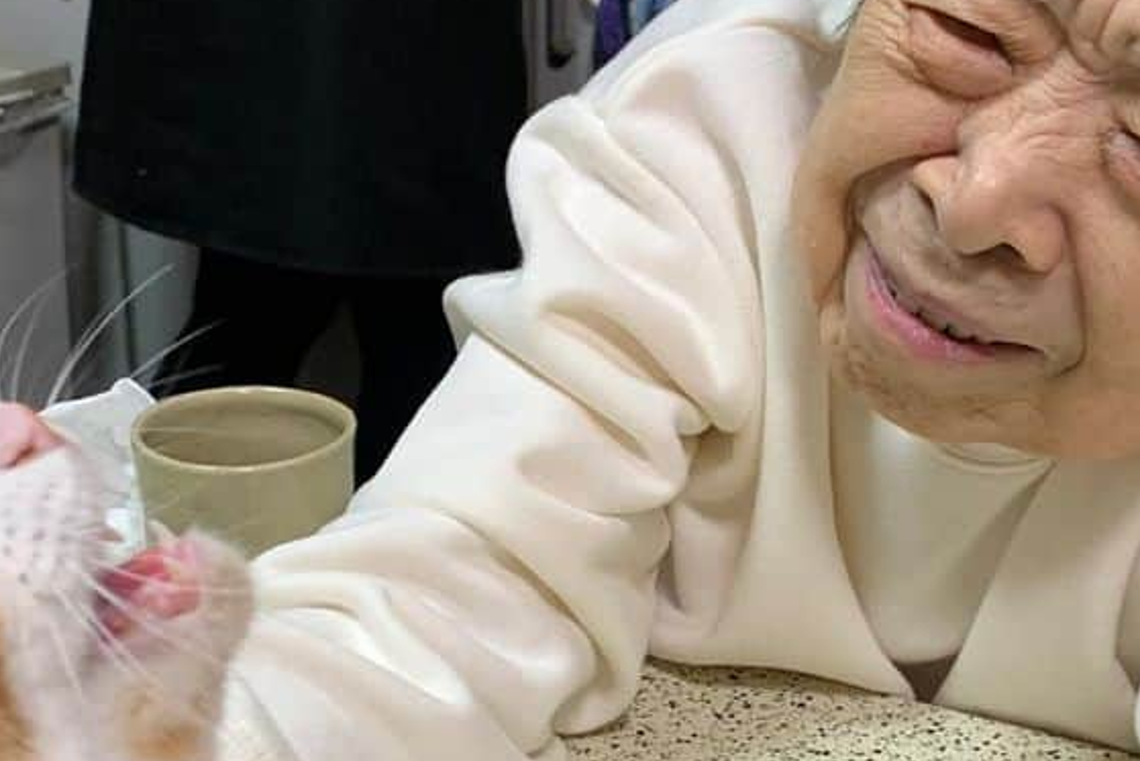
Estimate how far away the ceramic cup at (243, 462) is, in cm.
105.7
